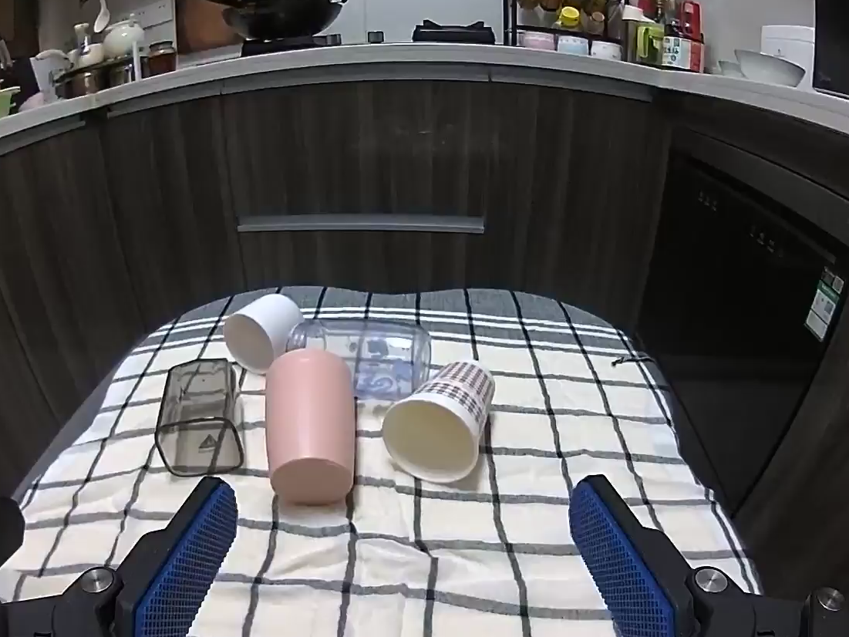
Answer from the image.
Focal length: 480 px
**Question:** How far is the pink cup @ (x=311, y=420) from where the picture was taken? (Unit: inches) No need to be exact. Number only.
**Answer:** 13

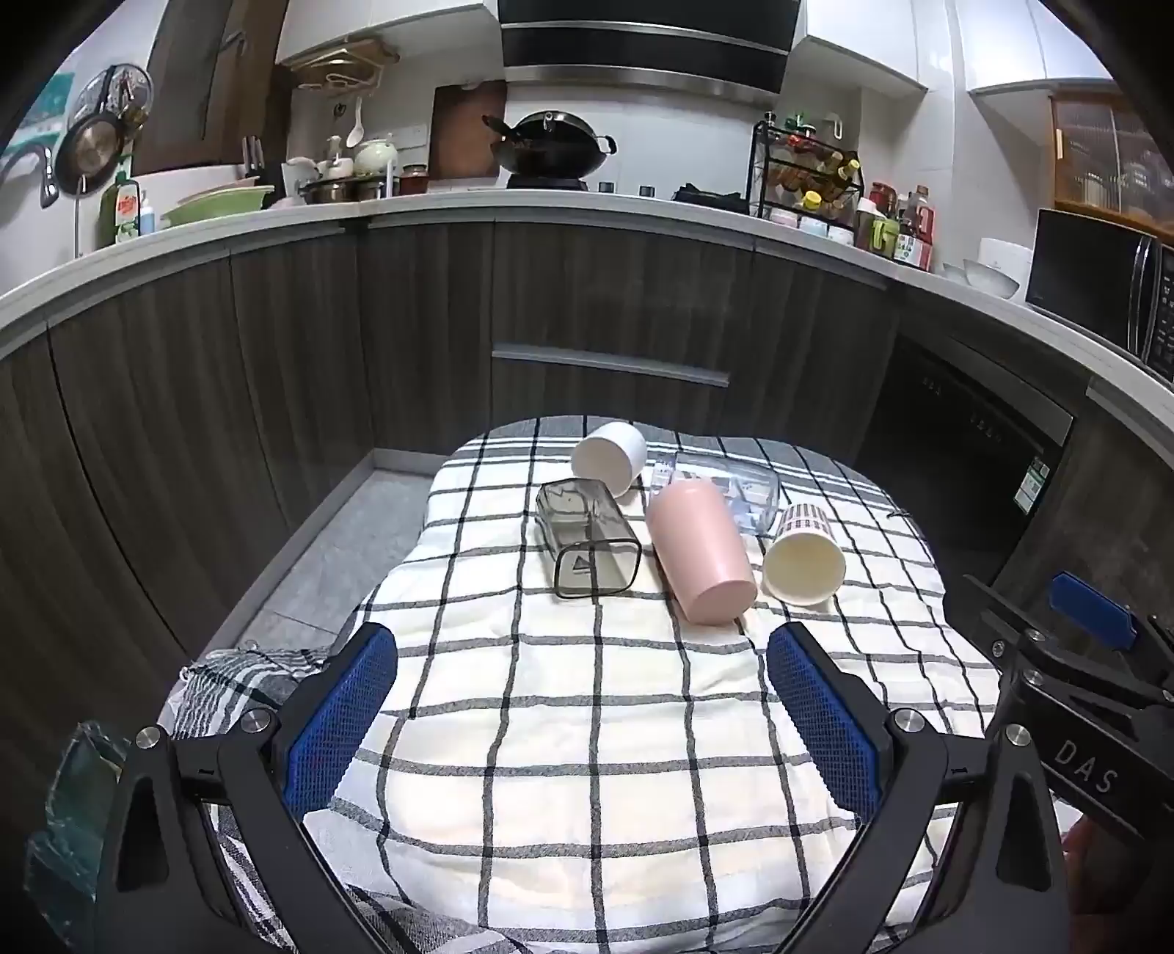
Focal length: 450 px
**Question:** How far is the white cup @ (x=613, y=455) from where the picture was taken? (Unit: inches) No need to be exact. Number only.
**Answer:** 17

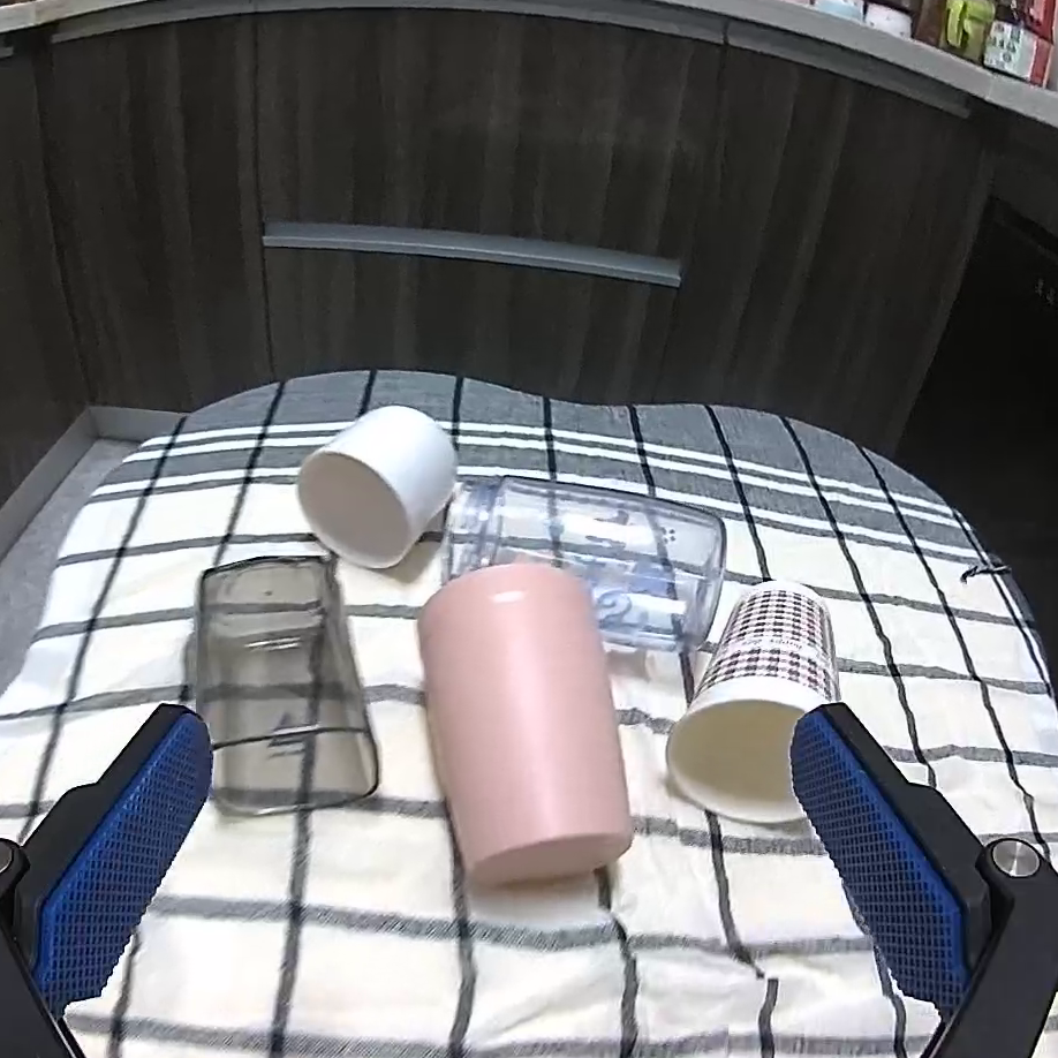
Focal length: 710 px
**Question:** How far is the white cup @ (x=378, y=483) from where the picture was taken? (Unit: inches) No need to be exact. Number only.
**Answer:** 13

